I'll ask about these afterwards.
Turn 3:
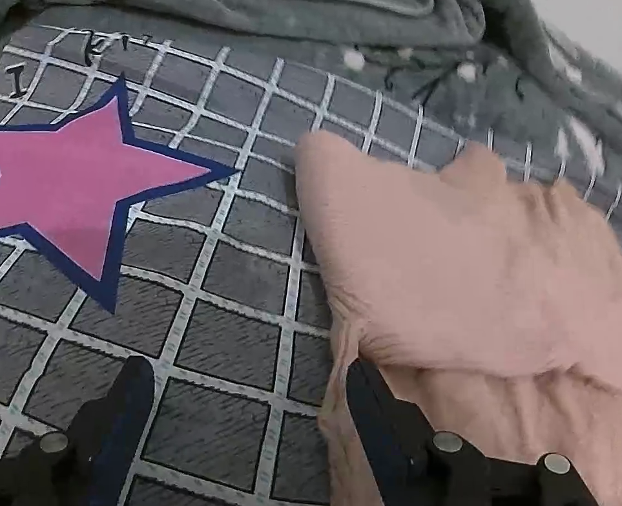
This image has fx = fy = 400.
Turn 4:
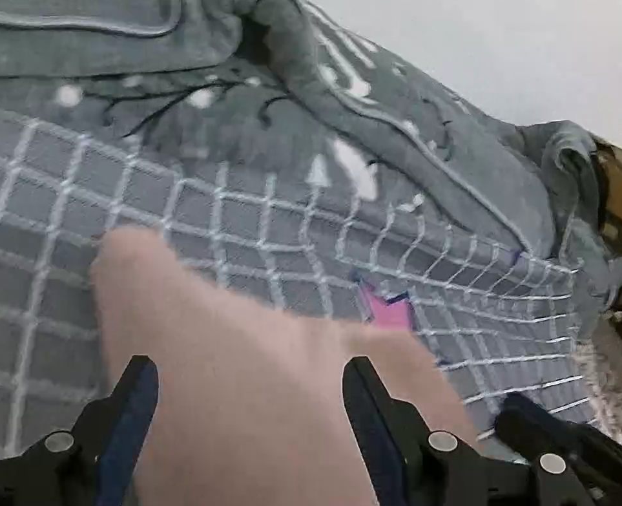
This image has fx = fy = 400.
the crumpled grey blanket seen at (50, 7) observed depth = 22.7 cm
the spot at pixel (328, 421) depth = 17.8 cm
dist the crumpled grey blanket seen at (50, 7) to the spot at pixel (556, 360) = 73.0 cm
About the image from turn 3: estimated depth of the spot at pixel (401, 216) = 20.8 cm
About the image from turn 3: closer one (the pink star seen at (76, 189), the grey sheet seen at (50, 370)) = the grey sheet
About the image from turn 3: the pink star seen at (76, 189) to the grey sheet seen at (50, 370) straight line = 10.9 cm
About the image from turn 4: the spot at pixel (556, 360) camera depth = 49.7 cm
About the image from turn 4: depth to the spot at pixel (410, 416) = 8.9 cm
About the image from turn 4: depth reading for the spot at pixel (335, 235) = 38.0 cm
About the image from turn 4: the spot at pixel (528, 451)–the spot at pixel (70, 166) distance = 33.3 cm
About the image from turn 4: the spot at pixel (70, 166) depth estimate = 24.4 cm
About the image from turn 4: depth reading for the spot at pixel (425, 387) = 24.2 cm
